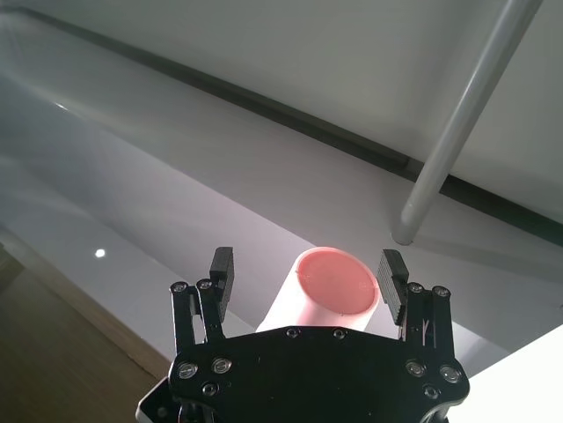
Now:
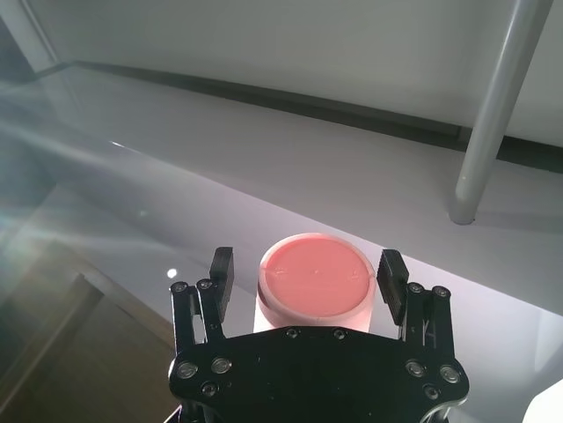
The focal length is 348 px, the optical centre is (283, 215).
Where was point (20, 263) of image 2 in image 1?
out of view
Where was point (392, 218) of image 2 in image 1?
[344, 231]
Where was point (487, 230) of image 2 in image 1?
[422, 252]
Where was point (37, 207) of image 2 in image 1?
out of view
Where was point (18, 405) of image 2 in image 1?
out of view
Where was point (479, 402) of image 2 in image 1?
hidden
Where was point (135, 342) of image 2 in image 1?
[58, 322]
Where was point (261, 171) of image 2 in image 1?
[225, 166]
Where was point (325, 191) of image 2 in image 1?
[285, 196]
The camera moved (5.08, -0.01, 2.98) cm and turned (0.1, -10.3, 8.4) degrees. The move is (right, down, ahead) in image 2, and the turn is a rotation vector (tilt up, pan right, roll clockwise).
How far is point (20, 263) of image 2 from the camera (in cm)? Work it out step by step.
In image 1: out of view, so can't triangulate
Depth by eye ≈ 162.7 cm
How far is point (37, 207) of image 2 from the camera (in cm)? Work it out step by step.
In image 1: out of view, so can't triangulate
Depth by eye ≈ 180.5 cm
